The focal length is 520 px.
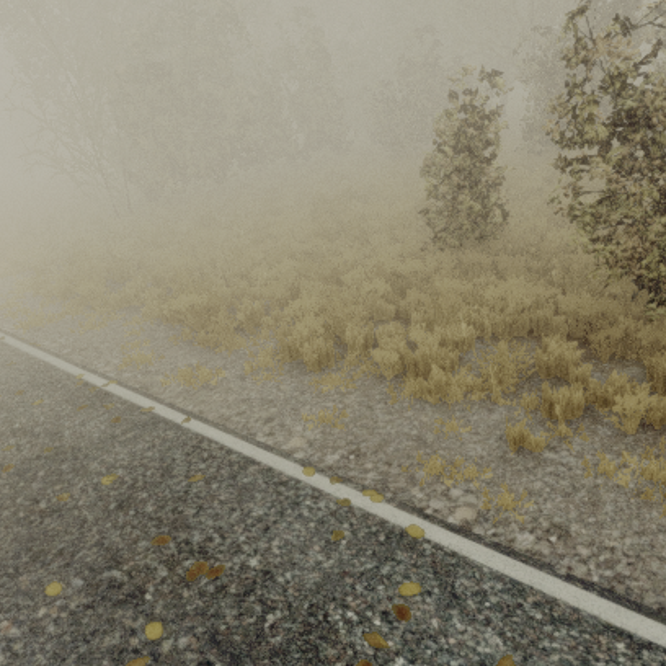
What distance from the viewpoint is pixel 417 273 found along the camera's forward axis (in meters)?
9.69

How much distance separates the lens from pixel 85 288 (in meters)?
10.5

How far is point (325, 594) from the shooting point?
3467 mm

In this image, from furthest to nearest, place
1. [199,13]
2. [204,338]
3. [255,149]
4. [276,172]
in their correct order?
[276,172] → [255,149] → [199,13] → [204,338]

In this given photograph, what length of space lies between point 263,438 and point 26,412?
3.33m

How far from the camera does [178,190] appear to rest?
20363 millimetres

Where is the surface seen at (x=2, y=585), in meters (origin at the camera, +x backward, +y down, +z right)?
(-3.92, 1.97, -2.58)

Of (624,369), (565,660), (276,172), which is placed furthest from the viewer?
(276,172)

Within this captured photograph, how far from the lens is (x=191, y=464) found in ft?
16.9

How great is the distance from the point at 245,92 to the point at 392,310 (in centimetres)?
1639

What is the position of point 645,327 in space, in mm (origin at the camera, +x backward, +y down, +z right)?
(-6653, -46, 3978)

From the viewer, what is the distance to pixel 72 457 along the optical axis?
5.51m

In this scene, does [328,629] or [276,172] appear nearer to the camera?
[328,629]

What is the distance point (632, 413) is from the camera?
4.68m

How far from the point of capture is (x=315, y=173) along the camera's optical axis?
20661 millimetres

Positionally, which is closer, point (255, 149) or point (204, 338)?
point (204, 338)

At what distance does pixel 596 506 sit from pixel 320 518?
7.37 feet

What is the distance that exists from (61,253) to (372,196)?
373 inches

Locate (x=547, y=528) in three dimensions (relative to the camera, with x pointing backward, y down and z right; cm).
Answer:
(-397, 154, 169)

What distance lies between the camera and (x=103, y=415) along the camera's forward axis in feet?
20.8

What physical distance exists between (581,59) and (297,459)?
488 centimetres
